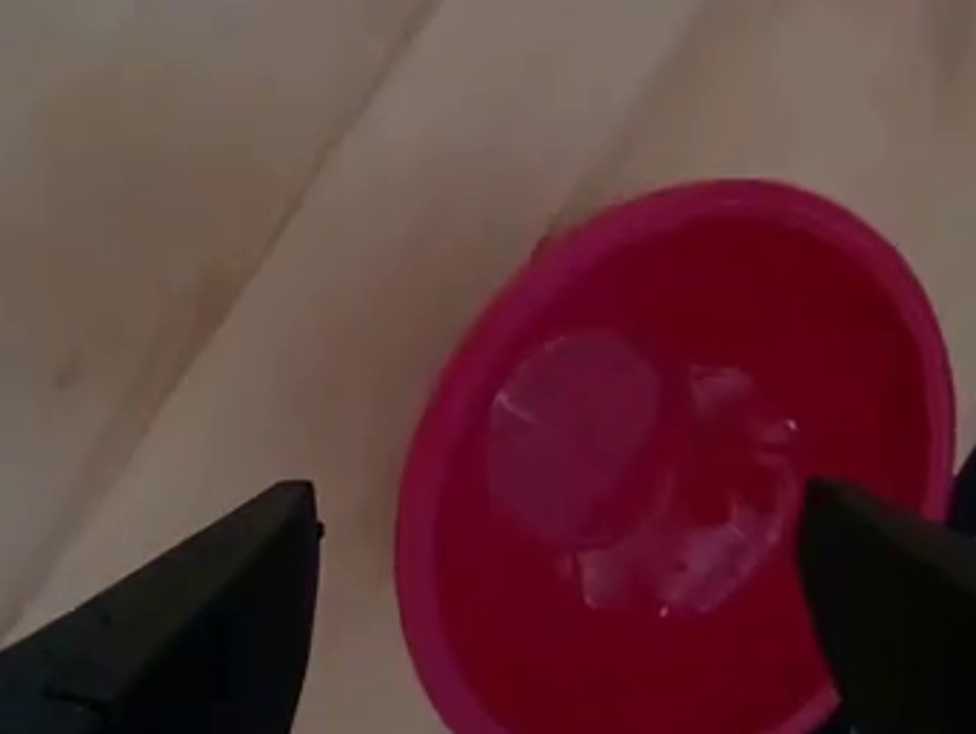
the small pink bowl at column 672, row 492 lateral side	right
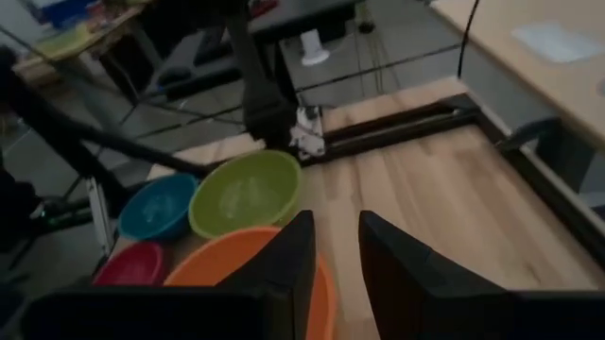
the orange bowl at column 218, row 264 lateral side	left
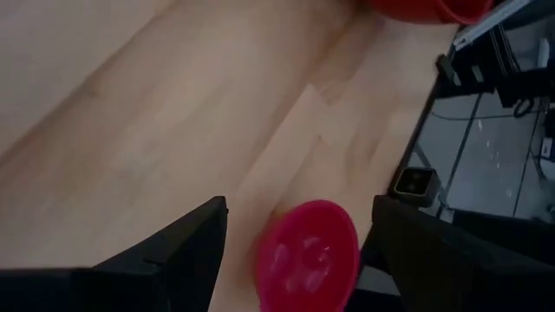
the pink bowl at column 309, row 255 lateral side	right
